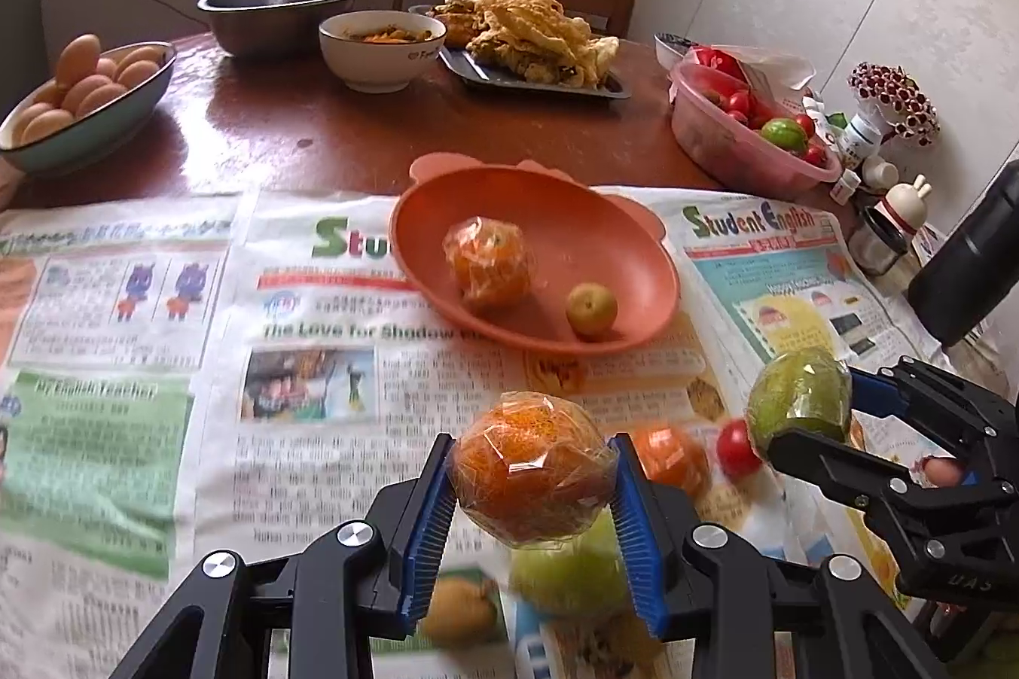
Prompt: Trimming the picture strip by strip from its top, does the wrapped orange seen at column 532, row 476 survive longer than the small yellow fruit seen at column 591, row 309?
Response: yes

Prompt: Would a camera move just long enough to touch the wrapped orange seen at column 532, row 476 be too short to touch the small yellow fruit seen at column 591, row 309?
Response: yes

